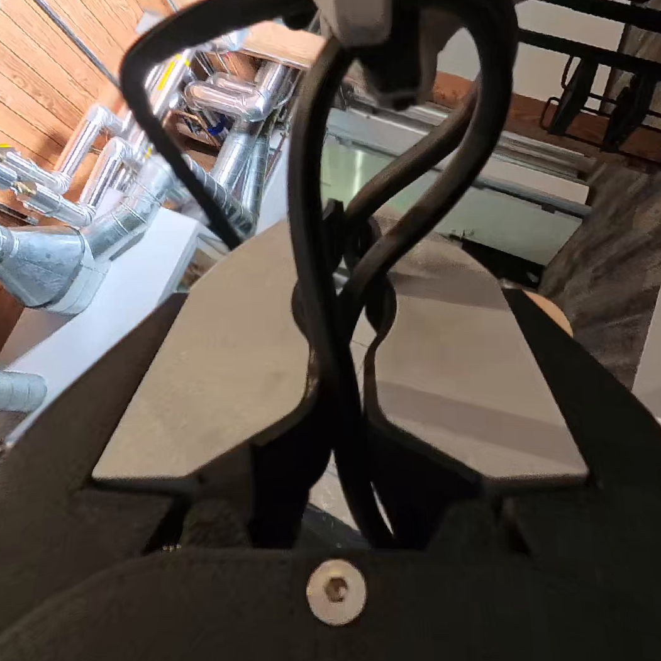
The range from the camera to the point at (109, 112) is 2.77 m.
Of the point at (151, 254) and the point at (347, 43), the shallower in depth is the point at (347, 43).
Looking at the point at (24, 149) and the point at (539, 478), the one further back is the point at (24, 149).
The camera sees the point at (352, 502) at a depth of 0.10 m.
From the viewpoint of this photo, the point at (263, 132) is 3.87 m away.
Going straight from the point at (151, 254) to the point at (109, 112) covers 0.84 m.
